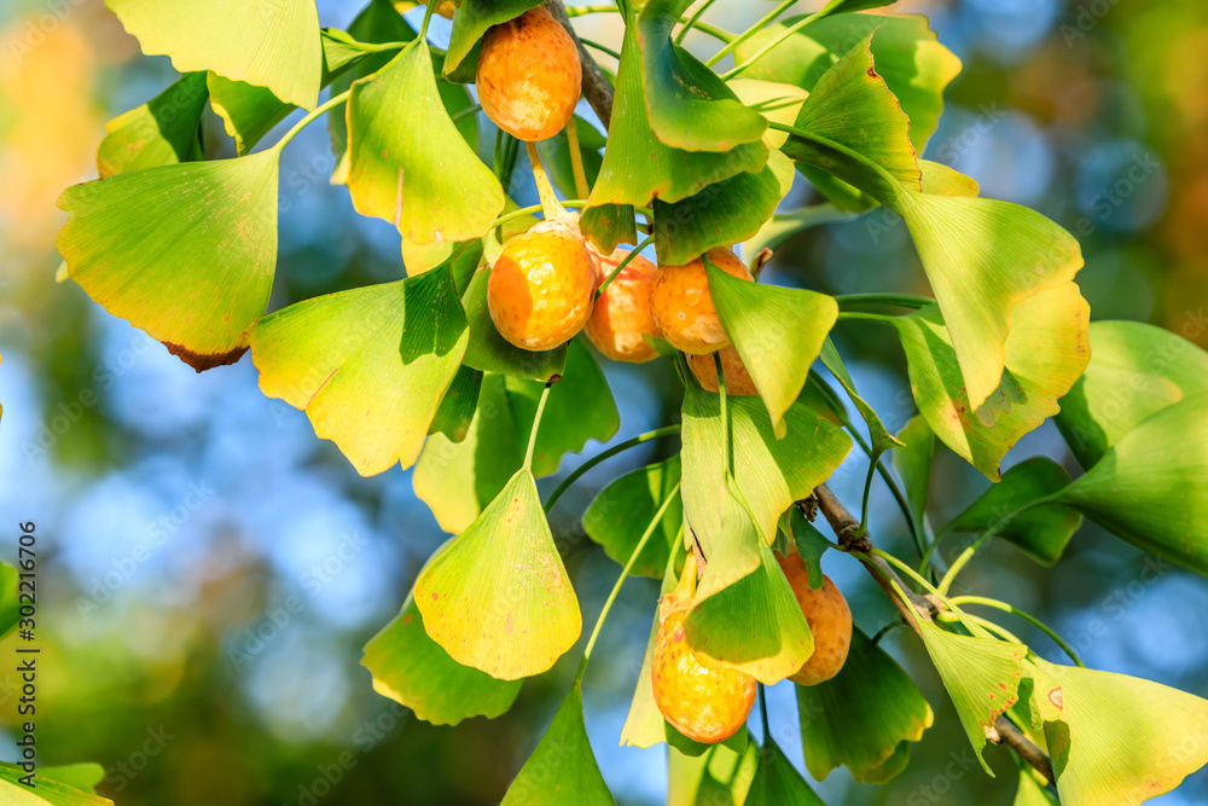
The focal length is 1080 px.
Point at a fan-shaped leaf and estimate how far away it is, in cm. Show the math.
Location: (179, 250)
Edges: (63, 231), (273, 267)
Size in pixels = √((273 - 63)² + (267 - 231)²) = 213 px
Real size ≈ 4.0 cm
Distance = focal length · real size / size in pixels = 1080 · 4.0 / 213 = 20.3 cm
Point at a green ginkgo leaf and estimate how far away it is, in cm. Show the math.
Location: (652, 158)
Edges: (609, 250), (633, 25)
Size in pixels = √((633 - 609)² + (250 - 25)²) = 226 px
Real size ≈ 3.9 cm
Distance = focal length · real size / size in pixels = 1080 · 3.9 / 226 = 18.6 cm
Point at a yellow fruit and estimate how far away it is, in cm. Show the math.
Location: (692, 680)
Edges: (666, 598), (719, 741)
Size in pixels = √((719 - 666)² + (741 - 598)²) = 153 px
Real size ≈ 2.9 cm
Distance = focal length · real size / size in pixels = 1080 · 2.9 / 153 = 20.5 cm
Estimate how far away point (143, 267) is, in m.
0.20
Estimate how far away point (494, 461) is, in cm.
28.4
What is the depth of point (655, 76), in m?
0.18
